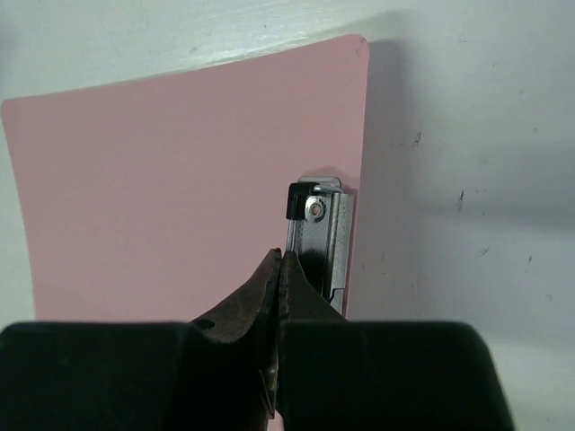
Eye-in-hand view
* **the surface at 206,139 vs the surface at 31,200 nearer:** the surface at 206,139
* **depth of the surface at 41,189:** 303 mm
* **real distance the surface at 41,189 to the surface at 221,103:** 207 mm
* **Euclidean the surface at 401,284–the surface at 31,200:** 322 mm
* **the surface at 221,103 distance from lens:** 205 mm
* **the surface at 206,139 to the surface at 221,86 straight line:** 34 mm
